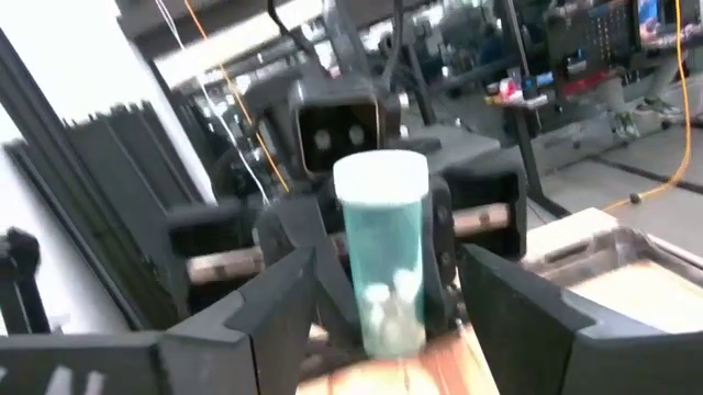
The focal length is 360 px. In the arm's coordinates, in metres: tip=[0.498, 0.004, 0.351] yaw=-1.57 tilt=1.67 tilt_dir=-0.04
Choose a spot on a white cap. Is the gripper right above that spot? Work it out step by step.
White cap: at (381, 177)
Going straight down, the gripper lands at: (392, 257)
Error right in the image ≈ 0.006 m (as if seen from straight overhead; perspective puts the point's pixel left of the landing spot)
Error up in the image ≈ -0.007 m (as if seen from straight overhead; perspective puts the point's pixel above the landing spot)
Image right, in the arm's axes = (cos(yaw), sin(yaw)) = (cos(-1.57), sin(-1.57)) = (0.001, -1.000)
Image up, in the arm's axes = (-sin(yaw), cos(yaw)) = (1.000, 0.001)
Move = error right × image right + error up × image up = 0.006 × (0.001, -1.000) + (-0.007) × (1.000, 0.001) = (-0.007, -0.006) m
Goal = tip + move = (0.498, 0.004) + (-0.007, -0.006) = (0.491, -0.002) m
Distance to move = √((-0.007)² + (-0.006)²) = 0.009 m
Lined up (within 0.02 m)? 0.009 < 0.02, so yes
